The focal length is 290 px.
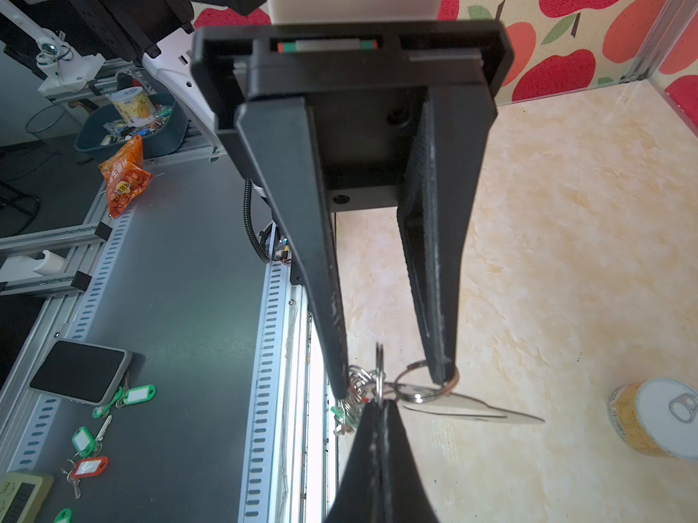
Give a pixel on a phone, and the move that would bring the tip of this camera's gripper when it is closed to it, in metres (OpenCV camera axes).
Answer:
(80, 371), offset (-0.442, 0.119, 0.440)

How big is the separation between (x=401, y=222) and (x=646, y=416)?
1.266 feet

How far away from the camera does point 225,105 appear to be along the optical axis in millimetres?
100

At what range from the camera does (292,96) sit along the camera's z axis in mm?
84

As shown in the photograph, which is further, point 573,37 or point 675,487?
point 573,37

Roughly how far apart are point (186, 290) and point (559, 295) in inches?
25.42

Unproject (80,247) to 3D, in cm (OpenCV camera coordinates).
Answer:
(-57.7, -3.1, 70.3)

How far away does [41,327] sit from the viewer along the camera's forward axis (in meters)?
0.626

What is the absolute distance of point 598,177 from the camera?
0.491 m

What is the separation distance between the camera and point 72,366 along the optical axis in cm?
54.3

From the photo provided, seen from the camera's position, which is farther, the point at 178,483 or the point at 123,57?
the point at 178,483

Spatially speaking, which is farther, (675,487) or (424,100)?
(675,487)

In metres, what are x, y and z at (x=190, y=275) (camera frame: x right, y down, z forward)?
(-0.298, 0.023, 0.599)

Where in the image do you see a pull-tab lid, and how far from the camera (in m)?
(665, 419), 0.289 m

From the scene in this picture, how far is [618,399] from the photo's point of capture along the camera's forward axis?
334 millimetres

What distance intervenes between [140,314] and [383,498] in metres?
0.648

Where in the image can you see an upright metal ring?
(379, 362)

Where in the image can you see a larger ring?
(408,367)

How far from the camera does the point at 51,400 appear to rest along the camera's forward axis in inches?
21.53

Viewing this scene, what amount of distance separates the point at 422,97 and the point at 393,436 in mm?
90

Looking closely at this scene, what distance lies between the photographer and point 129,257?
0.656 metres
